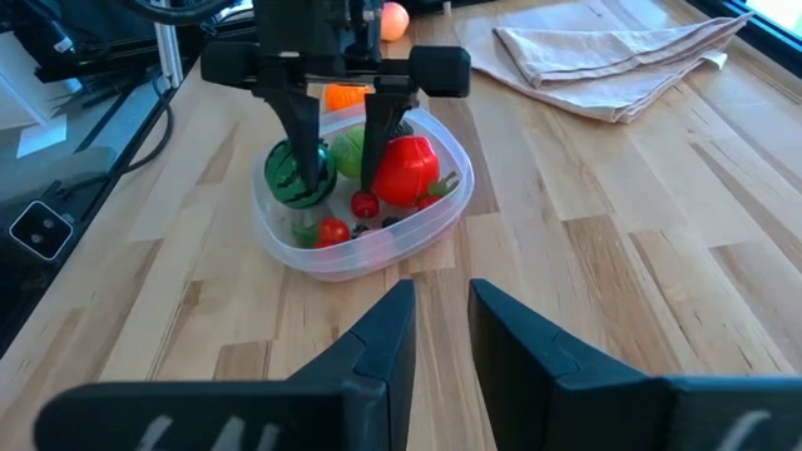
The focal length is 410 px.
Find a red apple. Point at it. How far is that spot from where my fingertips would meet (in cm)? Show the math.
Where the fingertips would meet: at (449, 297), depth ≈ 10.9 cm
Red apple: at (404, 169), depth ≈ 30.3 cm
Forward = object depth - fingertip depth = 30.3 - 10.9 = 19.4 cm
Right of the fingertips ≈ -1.5 cm
Down from the fingertips ≈ -6.2 cm
Total distance = √(forward² + right² + down²) = √(19.4² + (-1.5)² + (-6.2)²) = 20.4 cm
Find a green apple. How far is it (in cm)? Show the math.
Location: (348, 150)
Opposite edges: (346, 132), (346, 177)
Apparent span = 177 - 132 = 45 px
Physical span ≈ 3.9 cm
Distance from the camera = focal length · physical span / apparent span = 410 · 3.9 / 45 = 35.5 cm
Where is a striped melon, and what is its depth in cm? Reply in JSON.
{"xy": [297, 176], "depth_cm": 30.7}
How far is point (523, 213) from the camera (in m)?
0.327
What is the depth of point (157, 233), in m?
0.373
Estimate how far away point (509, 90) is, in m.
0.453
